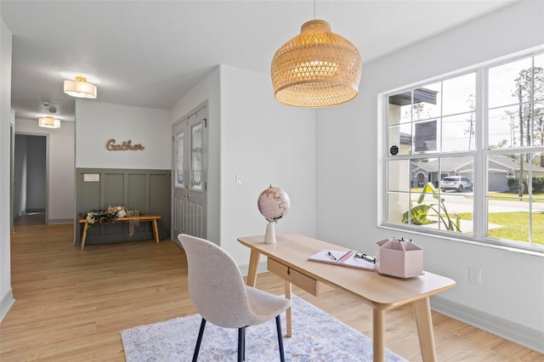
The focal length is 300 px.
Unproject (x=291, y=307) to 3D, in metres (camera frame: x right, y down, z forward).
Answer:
(0.17, 1.09, 2.59)

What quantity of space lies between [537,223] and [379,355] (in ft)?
6.15

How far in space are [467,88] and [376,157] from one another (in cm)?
101

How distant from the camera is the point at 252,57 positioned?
128 inches

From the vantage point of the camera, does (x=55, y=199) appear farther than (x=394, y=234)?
Yes

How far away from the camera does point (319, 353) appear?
1.94 meters

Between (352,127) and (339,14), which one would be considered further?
(352,127)

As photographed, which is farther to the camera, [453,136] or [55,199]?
[55,199]

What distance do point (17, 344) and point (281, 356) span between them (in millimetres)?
1834

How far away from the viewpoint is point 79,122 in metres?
5.05

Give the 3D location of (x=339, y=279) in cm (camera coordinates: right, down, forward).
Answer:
(29, 43, 129)

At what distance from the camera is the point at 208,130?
3.80 meters

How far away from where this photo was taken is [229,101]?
138 inches

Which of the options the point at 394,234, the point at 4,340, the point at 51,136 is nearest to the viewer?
the point at 4,340

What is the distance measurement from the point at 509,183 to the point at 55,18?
12.7 ft

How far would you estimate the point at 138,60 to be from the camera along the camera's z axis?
3.36 metres

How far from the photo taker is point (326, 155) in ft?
12.8

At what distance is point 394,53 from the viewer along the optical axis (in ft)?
10.0

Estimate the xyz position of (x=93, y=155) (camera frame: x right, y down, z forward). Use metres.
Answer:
(-3.08, -0.43, 5.20)

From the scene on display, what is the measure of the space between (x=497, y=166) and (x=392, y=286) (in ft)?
6.02

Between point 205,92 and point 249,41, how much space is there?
4.07 feet

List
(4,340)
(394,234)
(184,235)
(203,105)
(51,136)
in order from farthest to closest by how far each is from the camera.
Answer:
(51,136) → (203,105) → (394,234) → (4,340) → (184,235)

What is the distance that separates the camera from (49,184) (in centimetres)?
689
